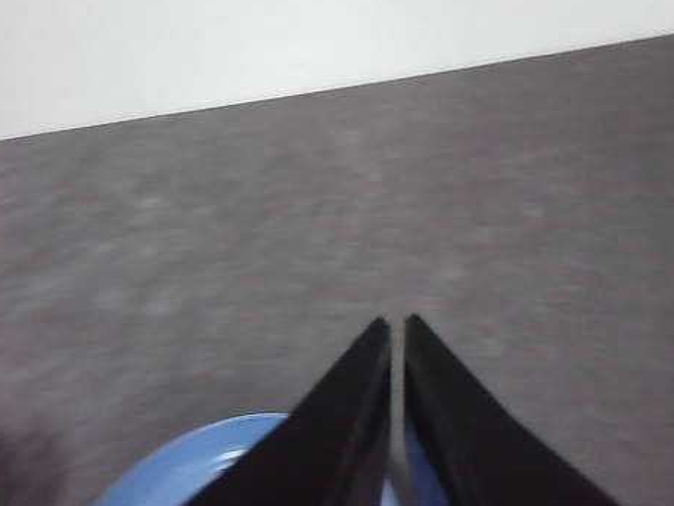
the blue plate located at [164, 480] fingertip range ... 352 millimetres.
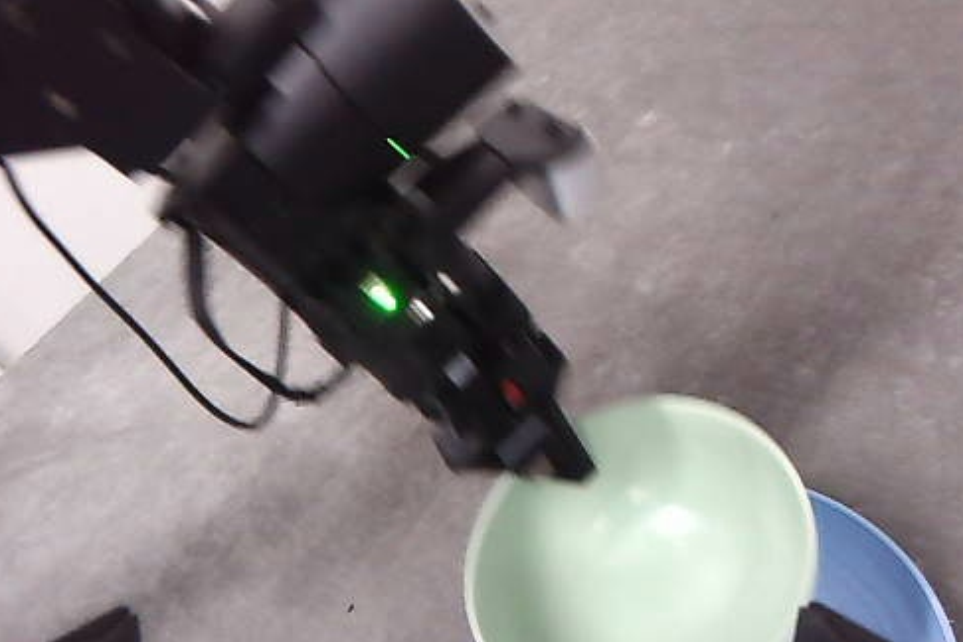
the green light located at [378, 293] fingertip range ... 181 millimetres.
